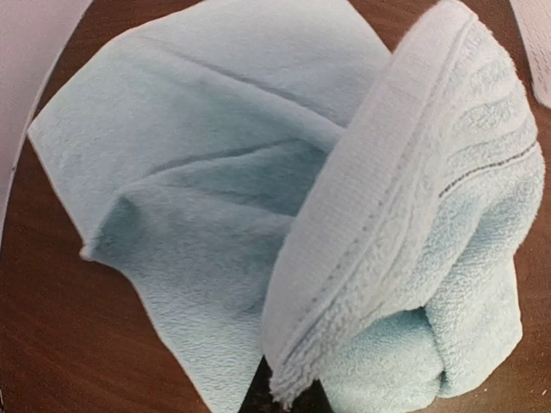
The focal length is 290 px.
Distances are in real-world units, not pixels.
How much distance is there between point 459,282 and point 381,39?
190 mm

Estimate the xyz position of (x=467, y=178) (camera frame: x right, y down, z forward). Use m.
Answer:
(0.090, -0.018, 0.120)

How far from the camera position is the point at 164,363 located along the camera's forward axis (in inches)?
6.40

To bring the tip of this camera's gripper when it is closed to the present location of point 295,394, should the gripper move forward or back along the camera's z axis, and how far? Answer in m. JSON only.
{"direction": "back", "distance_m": 0.025}

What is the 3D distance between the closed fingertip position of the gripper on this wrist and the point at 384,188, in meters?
0.07

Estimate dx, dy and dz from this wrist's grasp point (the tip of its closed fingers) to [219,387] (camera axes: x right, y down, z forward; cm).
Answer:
(-4.1, 5.7, 6.6)

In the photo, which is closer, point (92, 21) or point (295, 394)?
point (295, 394)

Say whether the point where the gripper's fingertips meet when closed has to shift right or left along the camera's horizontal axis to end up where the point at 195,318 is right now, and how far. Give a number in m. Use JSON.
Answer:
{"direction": "left", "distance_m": 0.055}

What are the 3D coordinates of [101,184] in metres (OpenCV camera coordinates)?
(-0.126, -0.021, 0.173)

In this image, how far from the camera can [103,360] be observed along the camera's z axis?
0.528ft

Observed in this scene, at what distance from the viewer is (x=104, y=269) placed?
17.0cm

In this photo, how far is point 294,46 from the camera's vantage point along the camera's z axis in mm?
188

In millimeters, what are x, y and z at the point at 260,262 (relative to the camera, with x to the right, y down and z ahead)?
(-13, 28, 169)

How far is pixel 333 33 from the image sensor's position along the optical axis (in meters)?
0.19

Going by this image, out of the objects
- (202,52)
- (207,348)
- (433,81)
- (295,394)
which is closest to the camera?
(295,394)

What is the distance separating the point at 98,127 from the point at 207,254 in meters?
0.13

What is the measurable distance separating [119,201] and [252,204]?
0.09 m

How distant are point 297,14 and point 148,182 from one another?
0.17 meters

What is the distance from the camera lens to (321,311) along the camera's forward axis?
0.272 ft

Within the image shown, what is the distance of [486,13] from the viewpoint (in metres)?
0.21

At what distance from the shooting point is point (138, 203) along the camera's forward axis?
17.0cm

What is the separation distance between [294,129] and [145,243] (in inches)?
4.71

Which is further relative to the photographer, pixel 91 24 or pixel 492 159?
pixel 91 24

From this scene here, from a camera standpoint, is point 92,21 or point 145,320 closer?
point 145,320

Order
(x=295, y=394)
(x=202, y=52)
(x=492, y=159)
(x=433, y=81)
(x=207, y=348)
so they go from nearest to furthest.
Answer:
(x=295, y=394)
(x=433, y=81)
(x=492, y=159)
(x=207, y=348)
(x=202, y=52)

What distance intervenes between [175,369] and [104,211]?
0.12 m

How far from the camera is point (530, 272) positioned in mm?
175
